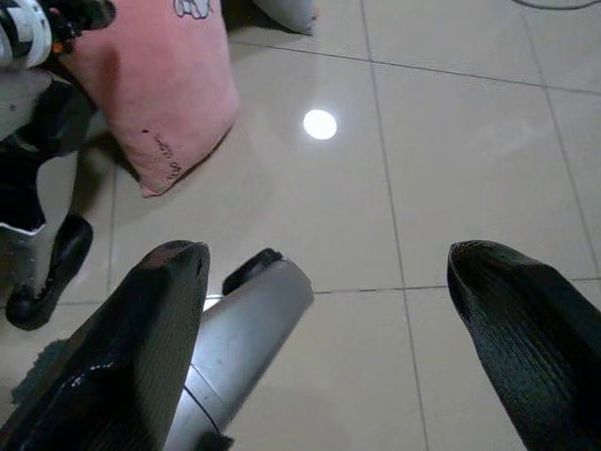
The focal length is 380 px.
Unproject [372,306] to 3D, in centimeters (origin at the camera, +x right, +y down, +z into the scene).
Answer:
(14.9, 17.0, 76.2)

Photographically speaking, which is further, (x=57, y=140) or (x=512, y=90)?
(x=512, y=90)

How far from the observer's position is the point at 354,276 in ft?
2.528

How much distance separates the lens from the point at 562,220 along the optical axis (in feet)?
3.117

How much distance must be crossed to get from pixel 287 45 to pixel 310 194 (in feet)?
1.232

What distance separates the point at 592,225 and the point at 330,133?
0.719m

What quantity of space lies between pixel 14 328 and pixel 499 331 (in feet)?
2.440

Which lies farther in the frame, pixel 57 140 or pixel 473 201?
pixel 473 201

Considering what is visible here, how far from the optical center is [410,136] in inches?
35.84

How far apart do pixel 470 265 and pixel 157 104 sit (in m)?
0.548

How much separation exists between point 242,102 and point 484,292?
810 mm

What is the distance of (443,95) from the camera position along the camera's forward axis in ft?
3.184

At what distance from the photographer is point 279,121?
2.746 feet

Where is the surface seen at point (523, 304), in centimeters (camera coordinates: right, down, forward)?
(4.2, 1.5, 7.0)

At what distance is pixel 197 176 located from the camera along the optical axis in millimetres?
747

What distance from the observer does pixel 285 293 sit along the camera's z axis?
0.330m

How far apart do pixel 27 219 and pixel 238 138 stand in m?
0.419

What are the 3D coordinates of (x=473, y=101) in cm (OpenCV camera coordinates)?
(46.0, -31.5, 99.0)

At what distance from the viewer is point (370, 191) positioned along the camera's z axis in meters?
0.842

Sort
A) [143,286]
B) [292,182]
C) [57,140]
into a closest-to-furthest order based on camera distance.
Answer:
[143,286]
[57,140]
[292,182]

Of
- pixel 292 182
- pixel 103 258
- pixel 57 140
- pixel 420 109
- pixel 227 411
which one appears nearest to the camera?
pixel 227 411

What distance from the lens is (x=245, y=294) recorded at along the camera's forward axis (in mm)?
287

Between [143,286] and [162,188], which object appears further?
[162,188]
